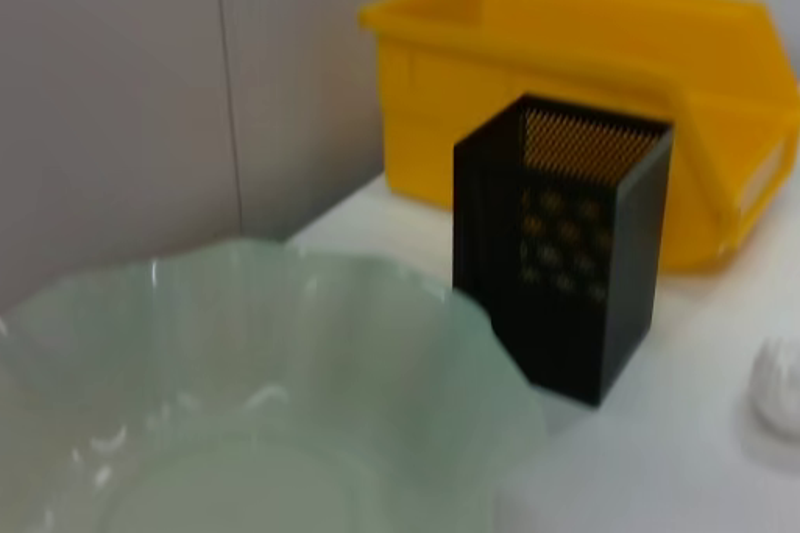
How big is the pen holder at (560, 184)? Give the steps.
Real size ≈ 12.3 cm
Opposite edges: (535, 381), (568, 104)
Size in the image = √((568 - 535)² + (381 - 104)²) = 279 px
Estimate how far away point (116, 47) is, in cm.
43.0
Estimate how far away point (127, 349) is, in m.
0.389
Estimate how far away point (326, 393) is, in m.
0.395
